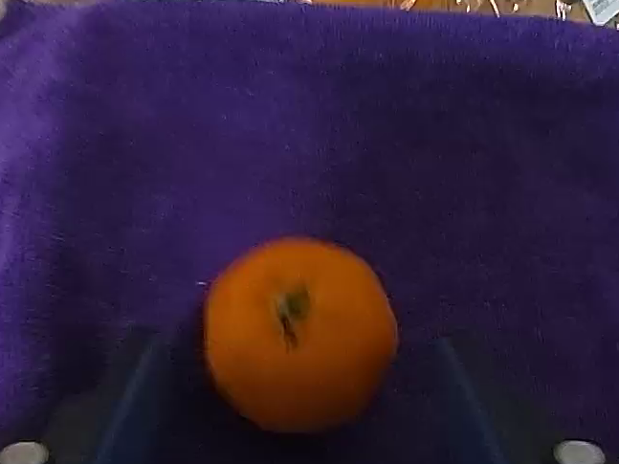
Would the gripper, opening to 1.9cm, be too small for the large orange at (301, 332)?
Yep
From the camera's view, compared with the purple cloth at (584, 198), is the large orange at (301, 332) right or left?
left
Toward the large orange at (301, 332): does the purple cloth at (584, 198) go closer to the camera or farther from the camera?
closer
in the picture, is the purple cloth at (584, 198) down or up relative to the large orange at (301, 332)?
up
